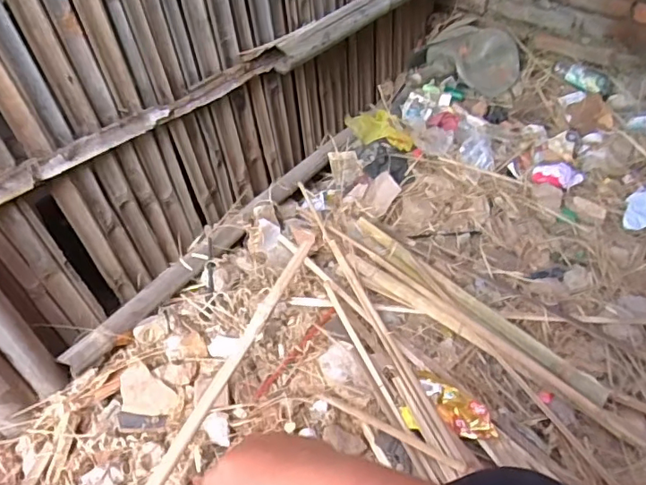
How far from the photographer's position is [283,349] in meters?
0.959

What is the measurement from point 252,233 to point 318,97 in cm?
39.1

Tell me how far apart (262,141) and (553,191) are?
0.644 m

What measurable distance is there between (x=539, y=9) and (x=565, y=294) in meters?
0.912

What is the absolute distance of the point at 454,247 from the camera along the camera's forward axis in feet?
3.611

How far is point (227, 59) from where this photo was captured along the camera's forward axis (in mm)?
997

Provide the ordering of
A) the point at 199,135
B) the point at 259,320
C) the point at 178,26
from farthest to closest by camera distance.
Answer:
the point at 199,135 > the point at 178,26 > the point at 259,320

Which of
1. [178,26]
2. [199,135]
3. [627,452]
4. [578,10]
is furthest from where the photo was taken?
[578,10]

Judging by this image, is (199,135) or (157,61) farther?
(199,135)

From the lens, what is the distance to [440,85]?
4.919ft

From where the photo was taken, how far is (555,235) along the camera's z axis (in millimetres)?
1108

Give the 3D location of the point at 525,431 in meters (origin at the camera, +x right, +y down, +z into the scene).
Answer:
(0.317, 0.296, 0.838)

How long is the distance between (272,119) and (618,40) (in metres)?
0.962

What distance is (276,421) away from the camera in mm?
875

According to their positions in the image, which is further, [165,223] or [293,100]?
[293,100]

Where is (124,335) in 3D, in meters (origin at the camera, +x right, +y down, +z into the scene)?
(-0.342, 0.160, 0.925)

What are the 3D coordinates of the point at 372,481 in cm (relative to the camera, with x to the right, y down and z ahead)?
(3.4, 16.2, 36.3)

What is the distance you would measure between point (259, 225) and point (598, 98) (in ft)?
3.170

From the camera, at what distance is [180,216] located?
103.5 cm

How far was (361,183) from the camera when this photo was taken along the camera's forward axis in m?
1.267

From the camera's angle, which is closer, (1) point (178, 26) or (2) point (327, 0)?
(1) point (178, 26)

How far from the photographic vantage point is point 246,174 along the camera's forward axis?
114.4cm

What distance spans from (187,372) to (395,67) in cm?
105.9
